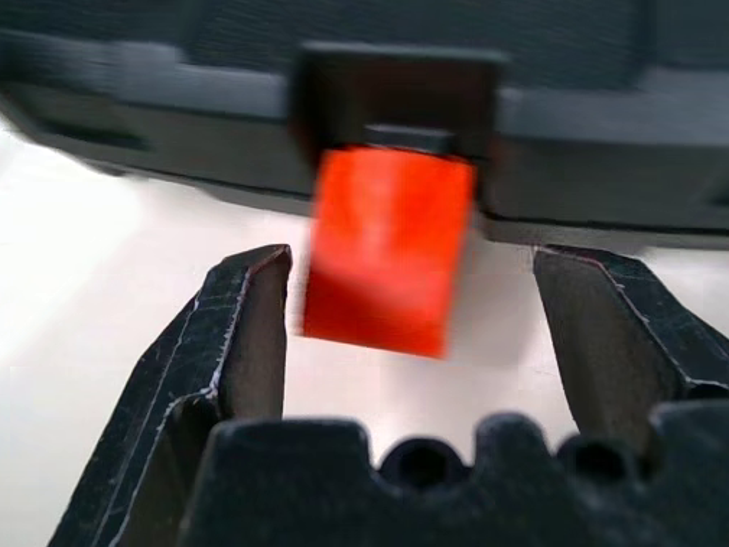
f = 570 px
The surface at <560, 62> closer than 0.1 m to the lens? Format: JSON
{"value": true}
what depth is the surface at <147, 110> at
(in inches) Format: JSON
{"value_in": 4.2}
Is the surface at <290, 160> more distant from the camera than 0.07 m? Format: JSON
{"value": true}
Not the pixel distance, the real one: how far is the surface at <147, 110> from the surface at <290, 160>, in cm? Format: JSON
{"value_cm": 2.8}
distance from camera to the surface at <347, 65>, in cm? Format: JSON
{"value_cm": 9.3}
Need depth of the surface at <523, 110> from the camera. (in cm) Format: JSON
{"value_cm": 8.3}
